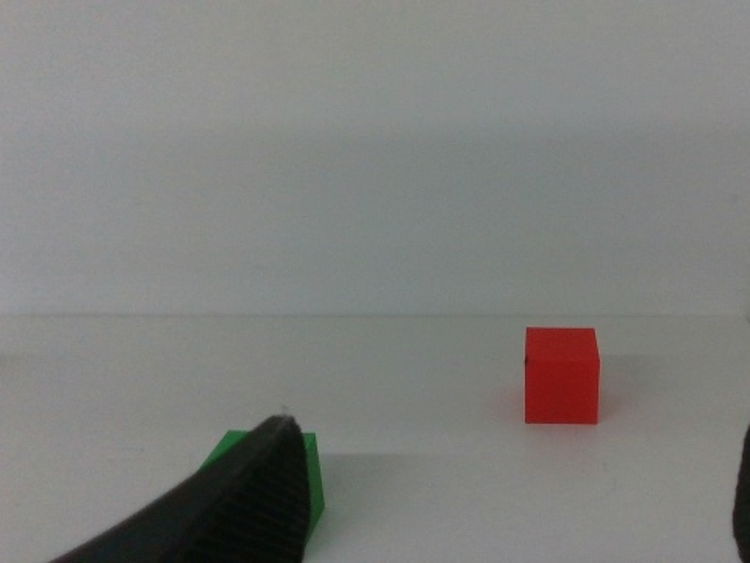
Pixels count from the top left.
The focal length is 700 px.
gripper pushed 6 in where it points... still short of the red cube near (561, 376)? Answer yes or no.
yes
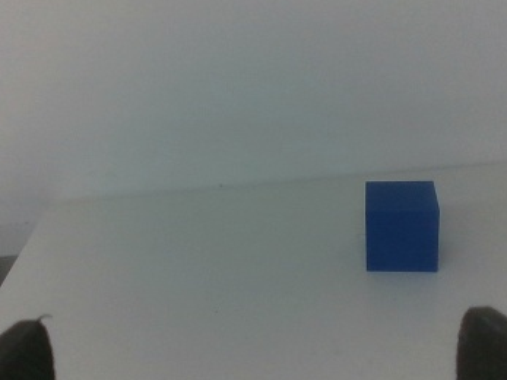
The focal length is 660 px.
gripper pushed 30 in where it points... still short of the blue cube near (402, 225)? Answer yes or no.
no
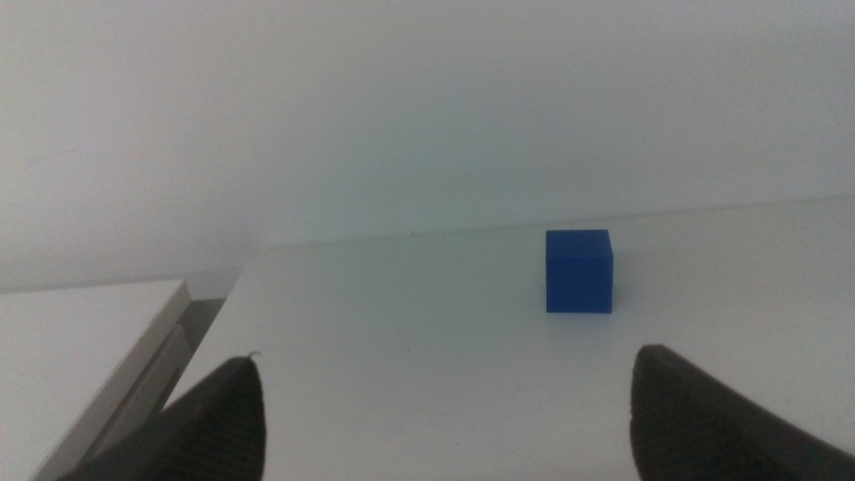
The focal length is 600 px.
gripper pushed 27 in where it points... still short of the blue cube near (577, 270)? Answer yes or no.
no
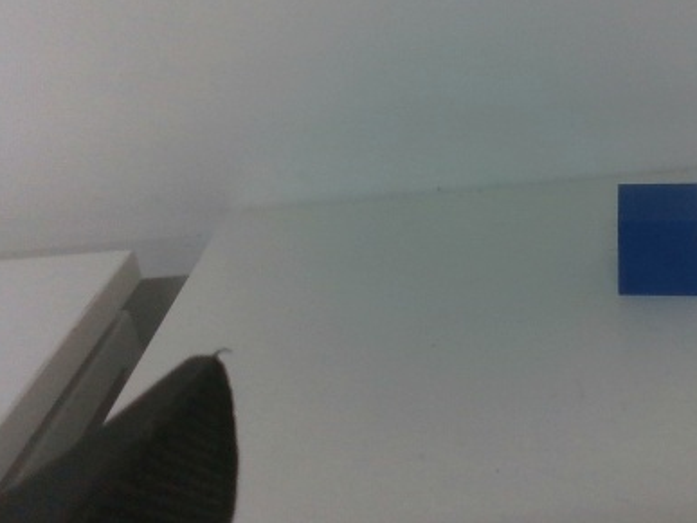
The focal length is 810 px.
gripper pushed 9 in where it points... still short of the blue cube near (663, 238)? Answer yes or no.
yes
